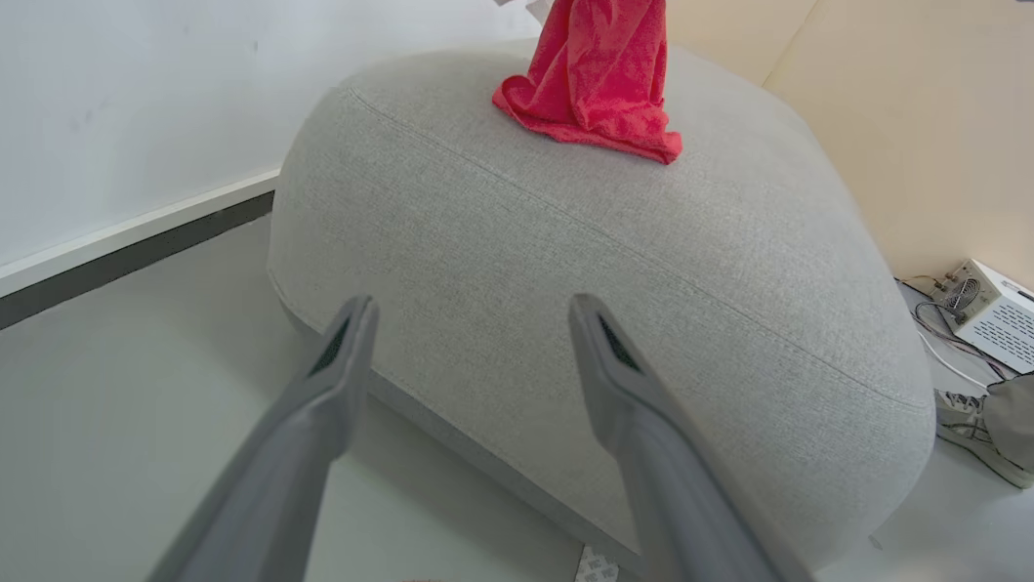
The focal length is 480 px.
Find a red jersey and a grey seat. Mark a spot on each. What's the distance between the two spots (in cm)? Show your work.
Red jersey: at (606, 27), depth ≈ 32.9 cm
Grey seat: at (616, 289), depth ≈ 32.7 cm
Offset across the image ≈ 18.3 cm
Depth offset = 32.9 − 32.7 = 0.2 cm
Distance = √(offset across the image² + depth offset²) = √(18.3² + 0.2²) = 18.3 cm
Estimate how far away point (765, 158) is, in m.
0.465
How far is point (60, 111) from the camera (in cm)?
41.3
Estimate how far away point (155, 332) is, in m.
0.524
